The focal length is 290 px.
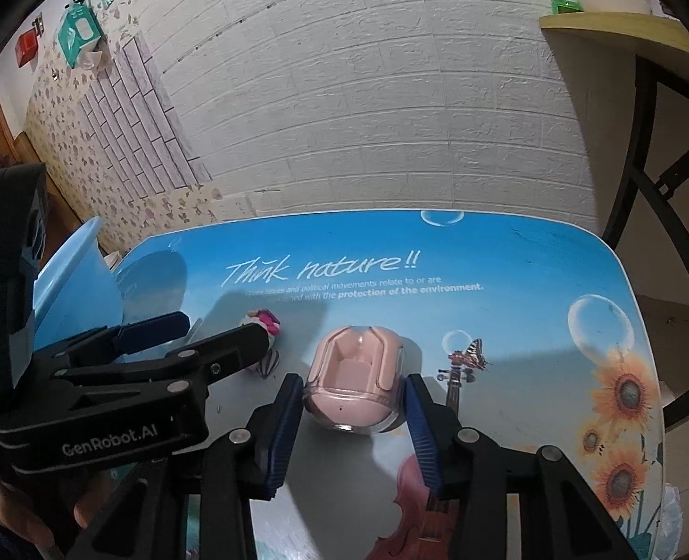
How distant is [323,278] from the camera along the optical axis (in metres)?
0.193

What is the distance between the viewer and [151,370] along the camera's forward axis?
0.265ft

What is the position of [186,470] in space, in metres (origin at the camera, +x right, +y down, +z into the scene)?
(-0.045, 0.051, 0.058)

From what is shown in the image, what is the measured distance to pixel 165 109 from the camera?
63.3 centimetres

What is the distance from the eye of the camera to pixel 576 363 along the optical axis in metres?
0.106

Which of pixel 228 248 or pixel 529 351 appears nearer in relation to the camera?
pixel 529 351

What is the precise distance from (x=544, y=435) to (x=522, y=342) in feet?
0.162

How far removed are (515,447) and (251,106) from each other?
2.495 feet

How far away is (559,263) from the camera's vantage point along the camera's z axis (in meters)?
0.151

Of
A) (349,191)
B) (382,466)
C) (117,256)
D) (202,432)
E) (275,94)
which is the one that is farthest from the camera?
(117,256)

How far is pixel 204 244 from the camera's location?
0.923 feet

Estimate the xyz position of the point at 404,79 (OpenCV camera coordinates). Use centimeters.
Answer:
(11.1, -38.8, 44.9)

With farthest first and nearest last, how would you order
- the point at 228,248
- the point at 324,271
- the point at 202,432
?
the point at 228,248
the point at 324,271
the point at 202,432

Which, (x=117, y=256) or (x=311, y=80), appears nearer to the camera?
(x=311, y=80)

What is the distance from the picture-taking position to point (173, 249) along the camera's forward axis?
0.301 meters

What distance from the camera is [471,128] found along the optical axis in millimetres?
475

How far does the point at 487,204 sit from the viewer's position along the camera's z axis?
1.926 ft

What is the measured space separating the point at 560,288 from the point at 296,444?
0.561ft

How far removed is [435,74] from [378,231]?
0.430 m

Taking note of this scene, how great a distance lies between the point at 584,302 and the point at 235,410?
8.27 inches

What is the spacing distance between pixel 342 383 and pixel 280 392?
2.4 centimetres

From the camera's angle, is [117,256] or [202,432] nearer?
[202,432]

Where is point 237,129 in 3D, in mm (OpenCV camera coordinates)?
(-280, -399, 648)
